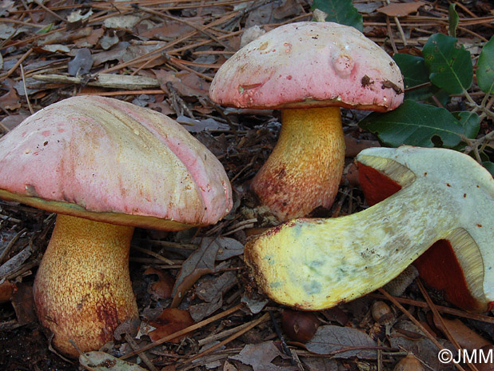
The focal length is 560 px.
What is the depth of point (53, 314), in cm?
29.4
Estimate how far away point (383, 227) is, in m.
0.277
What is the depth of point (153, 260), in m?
0.342
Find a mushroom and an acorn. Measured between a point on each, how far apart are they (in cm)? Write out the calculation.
Mushroom: at (396, 233), depth ≈ 27.4 cm
Acorn: at (299, 325), depth ≈ 28.6 cm
Difference across the image ≈ 6.6 cm
Depth difference = 28.6 - 27.4 = 1.2 cm
Total distance = √(difference across the image² + depth difference²) = √(6.6² + 1.2²) = 6.7 cm
